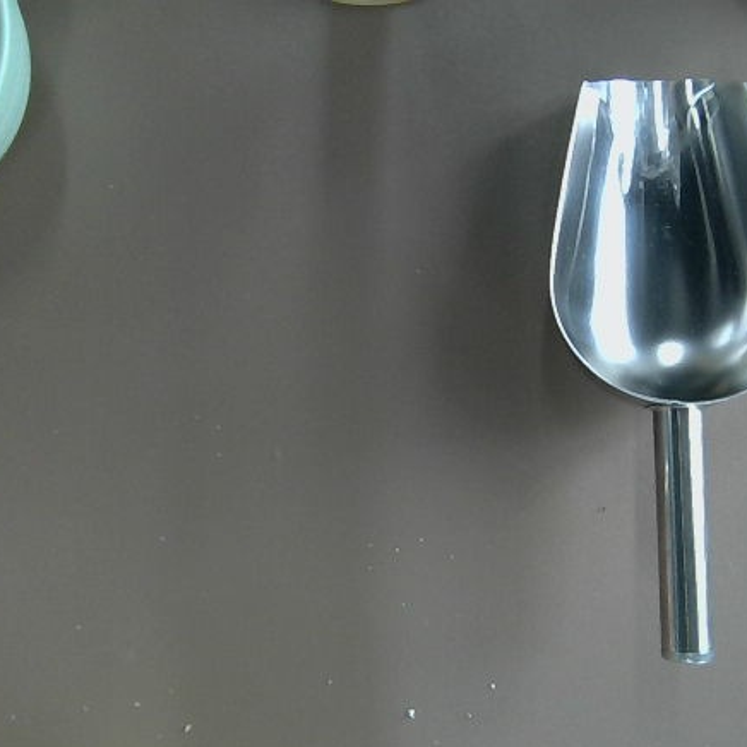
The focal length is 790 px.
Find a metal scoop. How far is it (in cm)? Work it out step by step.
Location: (677, 257)
Endpoints: (678, 79), (678, 660)
Apparent size = 660 - 79 = 581 px
True size ≈ 23.2 cm
Depth = focal length · true size / apparent size = 790 · 23.2 / 581 = 31.5 cm
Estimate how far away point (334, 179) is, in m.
0.345
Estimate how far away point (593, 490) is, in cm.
34.2
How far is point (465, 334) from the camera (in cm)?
34.4
